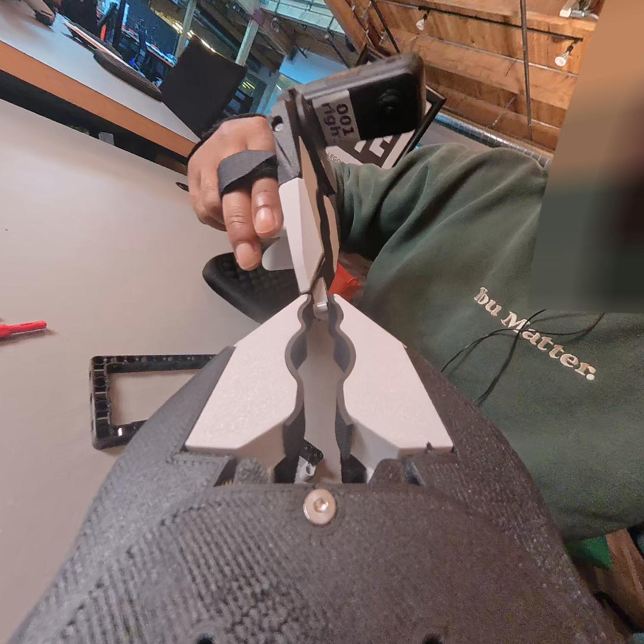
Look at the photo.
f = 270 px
Need depth of the point at (165, 520) from the camera.
Options: 131 mm | 215 mm | 79 mm | 48 mm
48 mm

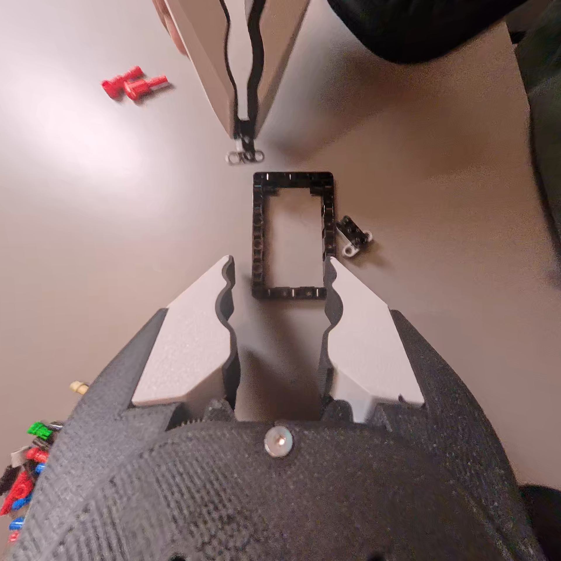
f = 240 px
Need depth of the point at (540, 0) from the camera.
Options: 130 mm | 277 mm
277 mm

